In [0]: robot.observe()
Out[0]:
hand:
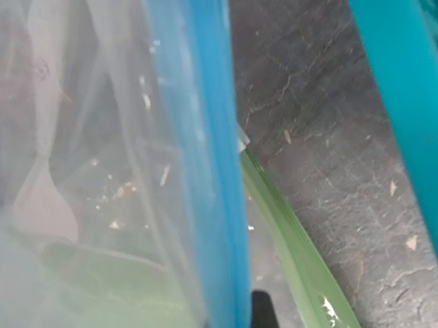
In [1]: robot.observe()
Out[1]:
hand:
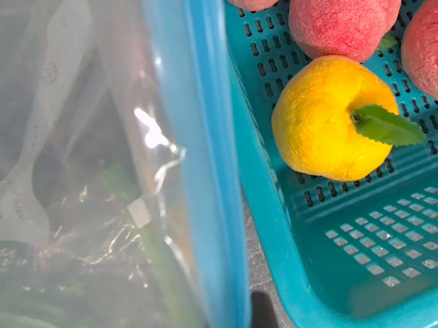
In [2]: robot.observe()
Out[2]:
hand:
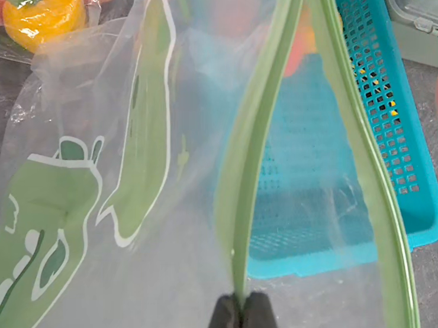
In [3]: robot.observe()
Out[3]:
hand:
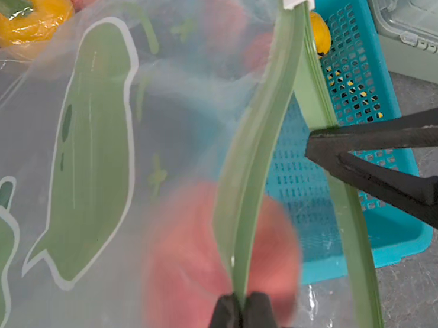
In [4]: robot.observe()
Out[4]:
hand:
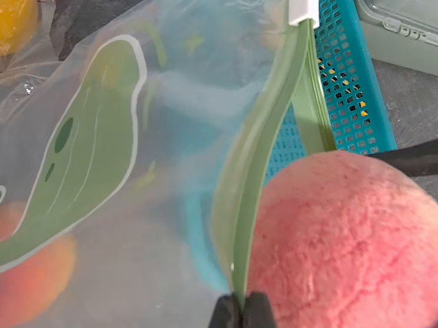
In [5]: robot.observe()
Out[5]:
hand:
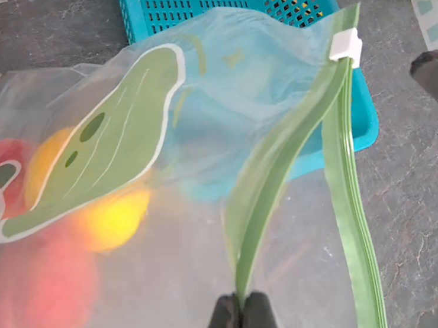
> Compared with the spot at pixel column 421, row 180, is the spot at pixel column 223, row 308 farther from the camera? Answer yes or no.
No
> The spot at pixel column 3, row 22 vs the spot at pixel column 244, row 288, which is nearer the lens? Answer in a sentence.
The spot at pixel column 244, row 288 is in front.
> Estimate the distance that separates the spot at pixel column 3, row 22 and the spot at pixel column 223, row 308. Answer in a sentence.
I'd say 15.0 in.
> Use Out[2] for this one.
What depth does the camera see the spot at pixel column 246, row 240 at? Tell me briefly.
Close to 3.4 in.
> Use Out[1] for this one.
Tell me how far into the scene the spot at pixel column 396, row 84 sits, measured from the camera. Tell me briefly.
Roughly 11.3 in from the viewpoint.
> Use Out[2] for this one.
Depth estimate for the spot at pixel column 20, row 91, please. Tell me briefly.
Looks like 15.2 in.
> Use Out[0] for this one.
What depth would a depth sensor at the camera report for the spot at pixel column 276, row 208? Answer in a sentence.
The depth is 7.9 in.
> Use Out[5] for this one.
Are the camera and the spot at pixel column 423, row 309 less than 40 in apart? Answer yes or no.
Yes
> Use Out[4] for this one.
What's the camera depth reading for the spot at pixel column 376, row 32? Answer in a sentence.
The camera is 19.6 in from the spot at pixel column 376, row 32.
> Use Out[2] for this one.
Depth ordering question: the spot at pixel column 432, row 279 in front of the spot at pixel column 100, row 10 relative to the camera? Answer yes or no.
No
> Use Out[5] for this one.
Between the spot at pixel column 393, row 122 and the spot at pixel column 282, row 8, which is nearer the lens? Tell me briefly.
Closer: the spot at pixel column 282, row 8
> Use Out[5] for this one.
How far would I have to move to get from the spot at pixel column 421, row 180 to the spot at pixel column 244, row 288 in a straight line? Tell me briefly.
Roughly 24.3 in in a straight line.
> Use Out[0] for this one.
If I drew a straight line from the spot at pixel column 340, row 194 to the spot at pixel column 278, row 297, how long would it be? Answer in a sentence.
They're about 2.2 in apart.
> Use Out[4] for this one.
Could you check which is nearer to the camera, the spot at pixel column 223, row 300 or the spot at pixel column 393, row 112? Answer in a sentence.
The spot at pixel column 223, row 300 is closest.
